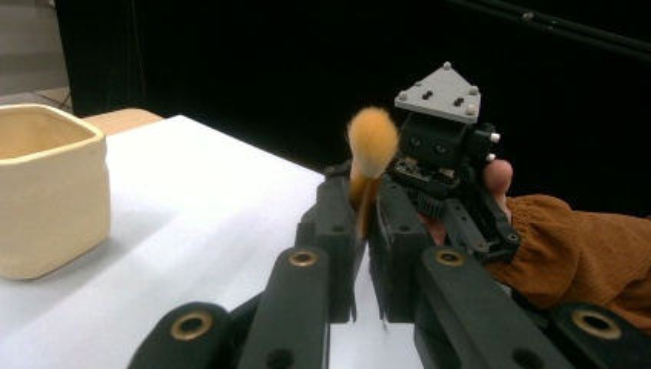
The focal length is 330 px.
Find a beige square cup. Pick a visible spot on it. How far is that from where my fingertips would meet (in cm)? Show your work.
Where the fingertips would meet: pixel (354, 206), depth ≈ 11.4 cm
Beige square cup: pixel (46, 191), depth ≈ 23.3 cm
Ahead = object depth - fingertip depth = 23.3 - 11.4 = 11.9 cm
Right of the fingertips ≈ -20.7 cm
Down from the fingertips ≈ -0.3 cm
Straight-line distance = sqrt(ahead^2 + right^2 + down^2) = sqrt(11.9^2 + (-20.7)^2 + (-0.3)^2) = 23.9 cm
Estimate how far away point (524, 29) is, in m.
0.760
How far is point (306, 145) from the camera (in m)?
1.035
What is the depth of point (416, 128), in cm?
22.5
